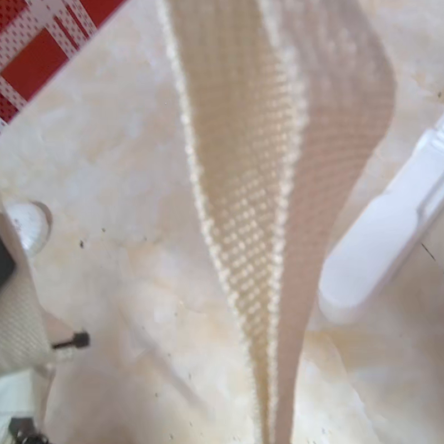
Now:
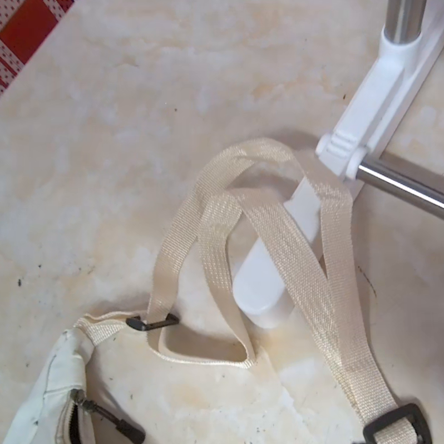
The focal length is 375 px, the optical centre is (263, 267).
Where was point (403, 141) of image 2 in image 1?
out of view
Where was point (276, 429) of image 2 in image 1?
[343, 433]
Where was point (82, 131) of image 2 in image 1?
[157, 99]
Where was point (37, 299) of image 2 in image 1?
[98, 263]
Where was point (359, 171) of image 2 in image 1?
out of view
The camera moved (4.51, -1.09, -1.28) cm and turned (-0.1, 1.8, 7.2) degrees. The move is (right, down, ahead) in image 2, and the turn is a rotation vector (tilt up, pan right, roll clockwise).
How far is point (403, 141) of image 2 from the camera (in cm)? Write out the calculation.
In image 1: out of view, so can't triangulate
Depth by eye ~ 29.0 cm
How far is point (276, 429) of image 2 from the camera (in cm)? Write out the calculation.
In image 1: (343, 433)
Lens distortion: small, but non-square pixels can throw off triangulation
Depth by eye ~ 24.5 cm
